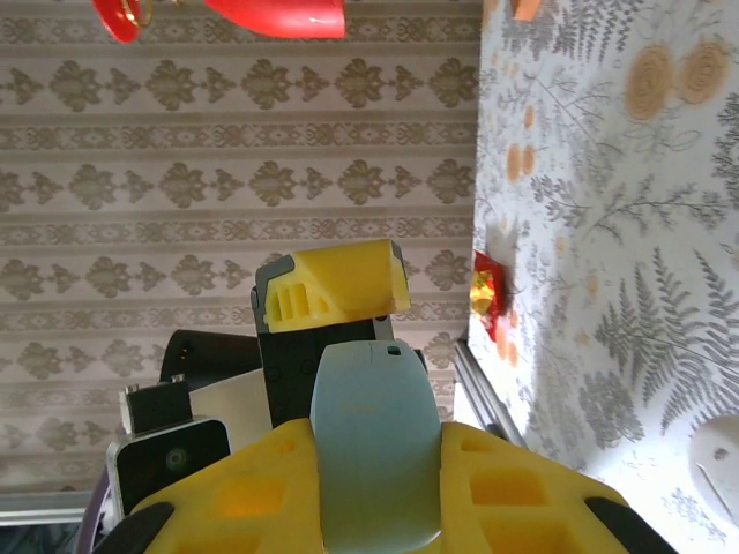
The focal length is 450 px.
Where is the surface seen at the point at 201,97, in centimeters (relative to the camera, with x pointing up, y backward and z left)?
(25.9, -64.8, 24.8)

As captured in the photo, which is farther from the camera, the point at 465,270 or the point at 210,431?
the point at 465,270

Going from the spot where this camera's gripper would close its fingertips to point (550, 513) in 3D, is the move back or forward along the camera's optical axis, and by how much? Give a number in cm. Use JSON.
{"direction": "back", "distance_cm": 3.2}

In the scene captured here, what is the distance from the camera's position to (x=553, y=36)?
0.364 meters

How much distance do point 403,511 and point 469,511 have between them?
26 millimetres

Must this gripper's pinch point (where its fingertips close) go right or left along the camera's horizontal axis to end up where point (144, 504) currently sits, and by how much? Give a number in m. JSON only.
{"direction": "left", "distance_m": 0.034}

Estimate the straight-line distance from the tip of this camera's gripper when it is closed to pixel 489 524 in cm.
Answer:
3.8

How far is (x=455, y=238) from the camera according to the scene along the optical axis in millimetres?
717

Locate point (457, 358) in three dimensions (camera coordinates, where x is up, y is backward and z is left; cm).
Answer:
(-13.5, -74.6, -14.0)

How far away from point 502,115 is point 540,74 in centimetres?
10.5

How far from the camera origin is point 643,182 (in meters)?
0.255

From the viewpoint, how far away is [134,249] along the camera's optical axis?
70.1 cm

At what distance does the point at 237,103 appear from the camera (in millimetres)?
652

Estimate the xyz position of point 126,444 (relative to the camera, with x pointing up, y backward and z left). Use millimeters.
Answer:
(-61, -161, 89)

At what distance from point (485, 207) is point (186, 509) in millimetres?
550

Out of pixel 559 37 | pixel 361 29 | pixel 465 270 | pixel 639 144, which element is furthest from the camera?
pixel 465 270

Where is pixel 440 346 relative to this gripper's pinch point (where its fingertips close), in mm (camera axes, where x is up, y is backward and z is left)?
(-83, -670, -113)

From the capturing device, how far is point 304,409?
0.633 feet

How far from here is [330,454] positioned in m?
0.085

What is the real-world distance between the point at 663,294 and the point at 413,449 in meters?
0.218

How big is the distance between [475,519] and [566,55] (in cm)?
37.3

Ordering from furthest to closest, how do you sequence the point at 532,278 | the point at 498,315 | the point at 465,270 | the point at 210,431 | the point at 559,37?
the point at 465,270 > the point at 498,315 > the point at 532,278 > the point at 559,37 > the point at 210,431

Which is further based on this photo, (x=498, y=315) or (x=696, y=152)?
(x=498, y=315)

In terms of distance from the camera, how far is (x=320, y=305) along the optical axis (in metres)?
0.139

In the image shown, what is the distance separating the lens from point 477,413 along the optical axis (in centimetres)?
63.7

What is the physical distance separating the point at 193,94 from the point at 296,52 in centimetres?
16.0

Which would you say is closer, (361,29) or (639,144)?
(639,144)
